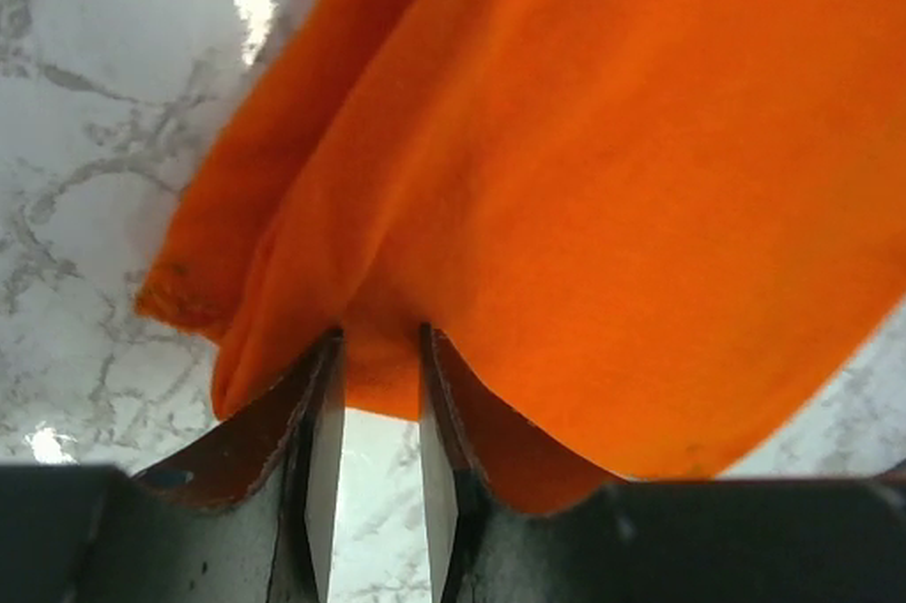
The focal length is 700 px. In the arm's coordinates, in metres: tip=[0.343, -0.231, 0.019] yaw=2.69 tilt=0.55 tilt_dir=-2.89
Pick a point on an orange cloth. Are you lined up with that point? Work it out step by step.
Orange cloth: pixel (597, 117)
Where the gripper would land: (363, 329)
Offset right in the picture ≈ 0.056 m
Offset up in the picture ≈ 0.042 m
Picture right, in the arm's axes = (cos(yaw), sin(yaw)) = (cos(2.69), sin(2.69)) = (-0.900, 0.436)
Picture up, in the arm's axes = (-sin(yaw), cos(yaw)) = (-0.436, -0.900)
Move = offset right × picture right + offset up × picture up = 0.056 × (-0.900, 0.436) + 0.042 × (-0.436, -0.900) = (-0.069, -0.013) m
Goal = tip + move = (0.343, -0.231) + (-0.069, -0.013) = (0.274, -0.244) m
Distance to move = √((-0.069)² + (-0.013)²) = 0.070 m
Lined up (within 0.02 m)? 0.070 ≥ 0.02, so no
